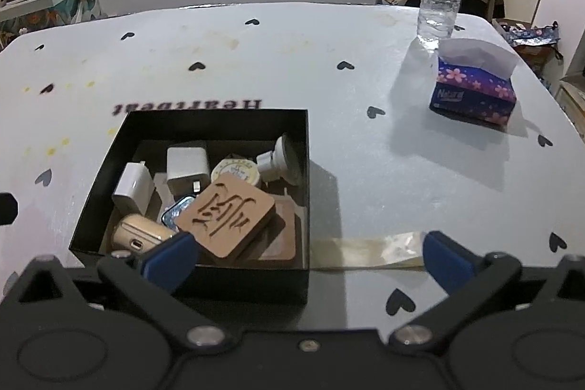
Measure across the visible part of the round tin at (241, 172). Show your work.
True span ~ 5.0 cm
Edges: (213, 169), (259, 174)
Span in the image = sqrt((259 - 213)**2 + (174 - 169)**2) = 46 px
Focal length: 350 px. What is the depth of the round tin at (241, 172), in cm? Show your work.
Depth = focal length * true span / span in the image = 350 * 5.0 / 46 = 38.0 cm
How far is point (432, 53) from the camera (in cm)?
59.1
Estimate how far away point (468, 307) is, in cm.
6.1
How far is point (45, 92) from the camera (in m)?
0.493
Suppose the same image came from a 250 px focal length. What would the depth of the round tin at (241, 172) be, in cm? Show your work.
Depth = focal length * true span / span in the image = 250 * 5.0 / 46 = 27.2 cm
